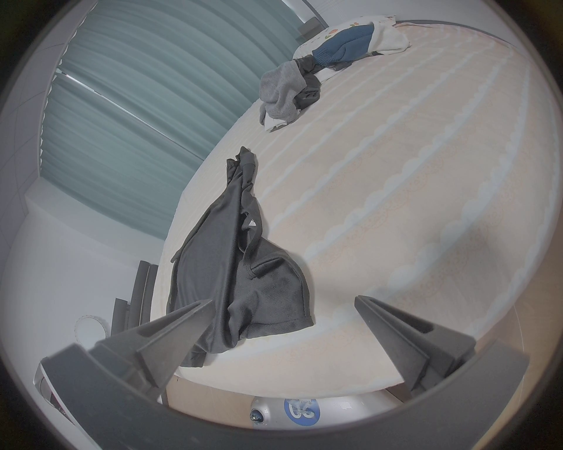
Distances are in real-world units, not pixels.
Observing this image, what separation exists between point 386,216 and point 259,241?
0.17 meters

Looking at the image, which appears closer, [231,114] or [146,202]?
[231,114]

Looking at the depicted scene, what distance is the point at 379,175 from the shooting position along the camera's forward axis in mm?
147

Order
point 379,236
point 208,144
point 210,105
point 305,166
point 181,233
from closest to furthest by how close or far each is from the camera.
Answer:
point 379,236 < point 305,166 < point 181,233 < point 210,105 < point 208,144

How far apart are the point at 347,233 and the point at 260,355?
18.0cm

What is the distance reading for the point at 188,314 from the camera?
6.2cm

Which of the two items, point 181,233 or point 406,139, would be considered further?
point 181,233

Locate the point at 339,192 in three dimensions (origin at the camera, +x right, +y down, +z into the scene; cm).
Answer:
(7.2, -3.9, 17.5)

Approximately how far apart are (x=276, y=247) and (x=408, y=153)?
7.94 inches

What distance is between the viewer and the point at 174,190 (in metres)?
1.61

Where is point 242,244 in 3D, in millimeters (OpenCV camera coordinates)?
(-64, 32, 248)

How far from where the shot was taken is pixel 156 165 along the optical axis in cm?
132.6

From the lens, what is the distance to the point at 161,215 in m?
1.82

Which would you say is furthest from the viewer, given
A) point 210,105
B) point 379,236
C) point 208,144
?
point 208,144

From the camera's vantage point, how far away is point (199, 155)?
1.42 metres

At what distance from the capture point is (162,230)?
6.621 ft

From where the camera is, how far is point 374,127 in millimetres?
172

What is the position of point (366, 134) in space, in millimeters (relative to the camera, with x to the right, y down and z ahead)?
(121, -128, 178)

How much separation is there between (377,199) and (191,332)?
186 millimetres

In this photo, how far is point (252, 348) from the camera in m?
0.16

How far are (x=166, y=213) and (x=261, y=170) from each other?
2168 millimetres

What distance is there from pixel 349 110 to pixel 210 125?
59.39 inches

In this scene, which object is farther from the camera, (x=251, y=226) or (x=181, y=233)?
(x=181, y=233)
